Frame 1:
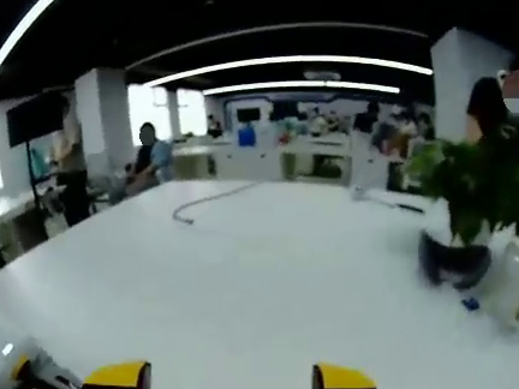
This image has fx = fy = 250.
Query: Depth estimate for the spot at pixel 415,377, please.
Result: approx. 21.2 cm
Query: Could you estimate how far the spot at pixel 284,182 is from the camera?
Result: approx. 118.2 cm
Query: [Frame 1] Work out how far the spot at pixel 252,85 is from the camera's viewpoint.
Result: approx. 540.2 cm
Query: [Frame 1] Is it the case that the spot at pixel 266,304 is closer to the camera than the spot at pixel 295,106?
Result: yep
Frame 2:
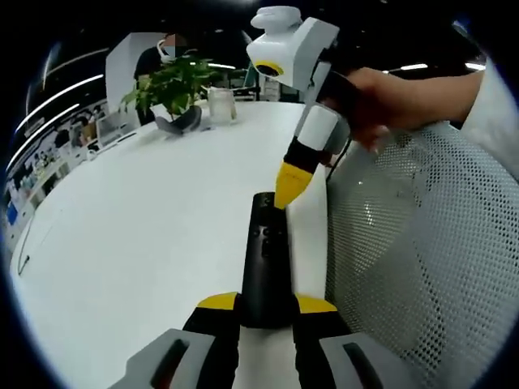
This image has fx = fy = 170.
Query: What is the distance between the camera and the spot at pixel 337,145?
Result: approx. 12.2 cm
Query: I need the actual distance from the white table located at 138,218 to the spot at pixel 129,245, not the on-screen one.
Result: approx. 4.7 cm
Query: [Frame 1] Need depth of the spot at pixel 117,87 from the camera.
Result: approx. 348.8 cm
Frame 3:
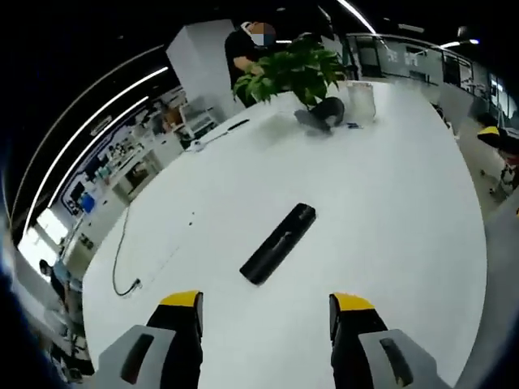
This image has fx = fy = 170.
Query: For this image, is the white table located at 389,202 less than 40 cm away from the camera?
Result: yep
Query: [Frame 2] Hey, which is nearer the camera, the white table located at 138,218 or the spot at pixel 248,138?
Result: the white table located at 138,218
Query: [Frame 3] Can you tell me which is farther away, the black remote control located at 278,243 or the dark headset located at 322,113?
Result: the dark headset
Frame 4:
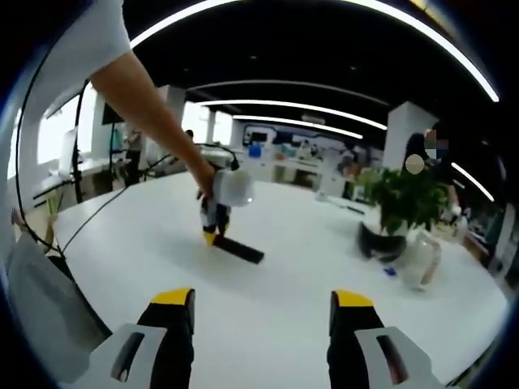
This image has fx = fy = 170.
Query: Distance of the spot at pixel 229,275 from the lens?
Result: approx. 31.8 cm
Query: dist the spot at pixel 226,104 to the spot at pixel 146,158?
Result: approx. 341.0 cm
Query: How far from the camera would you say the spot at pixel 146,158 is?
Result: approx. 277.8 cm
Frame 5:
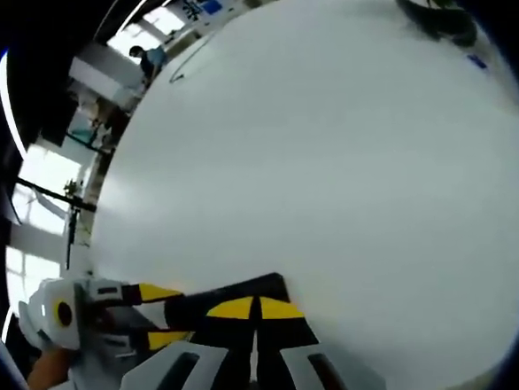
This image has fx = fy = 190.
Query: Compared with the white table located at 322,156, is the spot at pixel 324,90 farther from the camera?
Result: yep
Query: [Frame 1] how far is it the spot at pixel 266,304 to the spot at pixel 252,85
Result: approx. 568.5 cm
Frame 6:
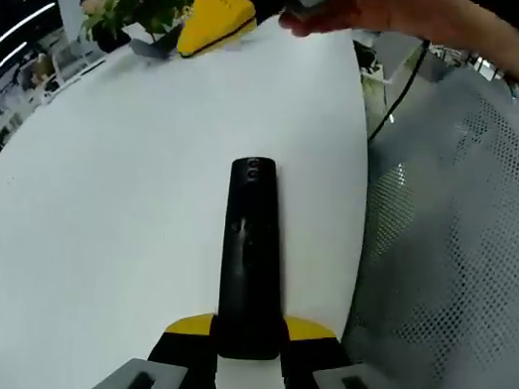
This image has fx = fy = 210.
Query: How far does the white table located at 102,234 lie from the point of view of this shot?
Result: approx. 14.8 cm
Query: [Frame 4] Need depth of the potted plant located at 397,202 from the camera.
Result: approx. 39.3 cm
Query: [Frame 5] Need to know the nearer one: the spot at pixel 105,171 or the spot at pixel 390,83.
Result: the spot at pixel 390,83
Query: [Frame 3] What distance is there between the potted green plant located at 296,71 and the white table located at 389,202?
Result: approx. 43.0 cm
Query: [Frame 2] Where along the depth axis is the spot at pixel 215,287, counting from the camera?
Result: approx. 13.1 cm
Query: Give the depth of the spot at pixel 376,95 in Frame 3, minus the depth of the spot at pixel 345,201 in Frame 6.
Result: 43.9 cm
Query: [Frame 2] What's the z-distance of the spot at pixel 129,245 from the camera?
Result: approx. 15.4 cm
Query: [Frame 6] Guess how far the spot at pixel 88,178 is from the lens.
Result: approx. 18.7 cm
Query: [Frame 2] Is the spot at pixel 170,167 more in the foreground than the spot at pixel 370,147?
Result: nope
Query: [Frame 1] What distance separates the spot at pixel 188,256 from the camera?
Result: approx. 53.2 cm
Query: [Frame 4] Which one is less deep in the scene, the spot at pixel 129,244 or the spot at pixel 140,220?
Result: the spot at pixel 129,244
